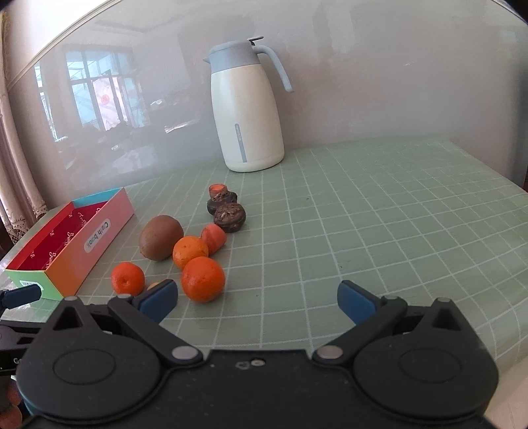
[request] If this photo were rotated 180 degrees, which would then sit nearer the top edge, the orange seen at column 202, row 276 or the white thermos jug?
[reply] The orange
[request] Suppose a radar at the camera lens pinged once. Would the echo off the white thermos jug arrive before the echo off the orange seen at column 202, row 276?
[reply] No
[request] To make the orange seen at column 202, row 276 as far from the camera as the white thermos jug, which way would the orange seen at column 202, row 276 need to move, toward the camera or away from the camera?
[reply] Away from the camera
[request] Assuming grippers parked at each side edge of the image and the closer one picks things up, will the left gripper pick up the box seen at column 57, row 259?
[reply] Yes
